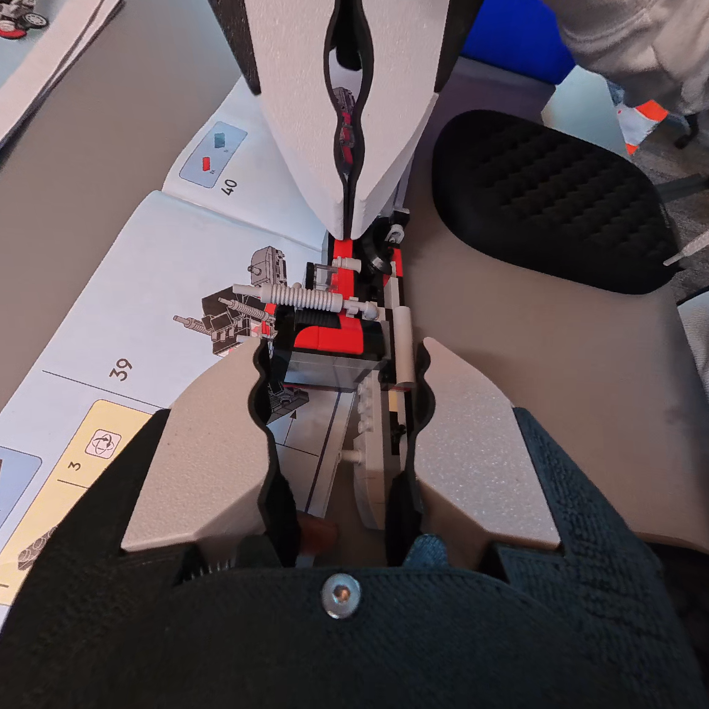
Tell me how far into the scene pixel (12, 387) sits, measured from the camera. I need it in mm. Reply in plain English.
Its depth is about 123 millimetres.

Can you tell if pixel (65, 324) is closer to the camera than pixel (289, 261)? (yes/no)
yes

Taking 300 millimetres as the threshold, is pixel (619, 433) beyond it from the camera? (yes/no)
no

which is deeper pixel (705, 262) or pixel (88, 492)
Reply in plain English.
Pixel (705, 262) is deeper.

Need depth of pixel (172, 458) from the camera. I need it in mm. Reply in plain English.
Depth: 74 millimetres.

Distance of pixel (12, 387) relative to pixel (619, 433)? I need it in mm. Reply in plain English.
The distance is about 288 millimetres.

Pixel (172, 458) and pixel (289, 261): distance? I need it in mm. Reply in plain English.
Around 128 millimetres.

